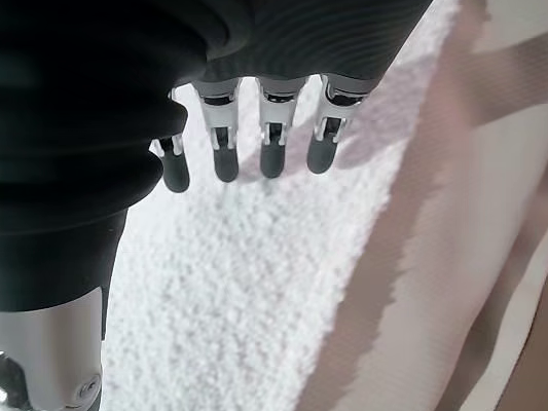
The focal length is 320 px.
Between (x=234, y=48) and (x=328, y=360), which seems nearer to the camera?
(x=234, y=48)

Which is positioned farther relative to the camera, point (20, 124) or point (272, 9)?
point (272, 9)

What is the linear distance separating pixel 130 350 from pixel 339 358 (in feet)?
0.423

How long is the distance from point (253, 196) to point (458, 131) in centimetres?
12.9

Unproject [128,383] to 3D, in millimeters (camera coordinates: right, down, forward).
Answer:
(-90, 111, 185)

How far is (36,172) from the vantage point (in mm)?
47

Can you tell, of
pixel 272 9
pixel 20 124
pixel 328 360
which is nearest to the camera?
pixel 20 124

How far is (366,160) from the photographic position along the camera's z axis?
20.2 centimetres

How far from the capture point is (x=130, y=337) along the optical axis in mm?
193

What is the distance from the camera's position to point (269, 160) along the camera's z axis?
0.181 metres

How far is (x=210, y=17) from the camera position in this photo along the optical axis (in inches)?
2.46

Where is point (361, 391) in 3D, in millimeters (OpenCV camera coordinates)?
(50, 106, 182)

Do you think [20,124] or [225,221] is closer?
[20,124]

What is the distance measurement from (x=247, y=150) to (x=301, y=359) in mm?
132

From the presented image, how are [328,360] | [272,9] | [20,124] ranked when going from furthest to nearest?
1. [328,360]
2. [272,9]
3. [20,124]

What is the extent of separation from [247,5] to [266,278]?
0.147 m

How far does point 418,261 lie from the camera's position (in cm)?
19.7

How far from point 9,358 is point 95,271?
2.2 cm

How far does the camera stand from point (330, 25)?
0.085m

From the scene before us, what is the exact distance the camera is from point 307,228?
0.641 feet

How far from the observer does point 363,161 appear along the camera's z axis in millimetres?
202

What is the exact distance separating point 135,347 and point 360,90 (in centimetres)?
18.9

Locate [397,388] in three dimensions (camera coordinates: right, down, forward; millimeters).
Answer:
(70, 105, 186)
